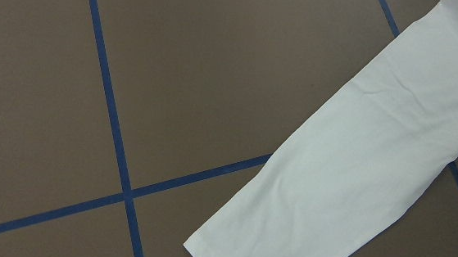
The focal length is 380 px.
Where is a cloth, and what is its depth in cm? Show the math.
Position in the image: (360, 161)
Opposite edges: (340, 88), (432, 179)
Span in pixels = sqrt((432 - 340)^2 + (179 - 88)^2) = 129 px
True span ≈ 15.9 cm
Depth = focal length * true span / span in pixels = 380 * 15.9 / 129 = 46.8 cm
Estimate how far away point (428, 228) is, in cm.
46.1
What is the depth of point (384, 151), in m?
0.483
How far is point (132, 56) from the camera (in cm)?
49.9
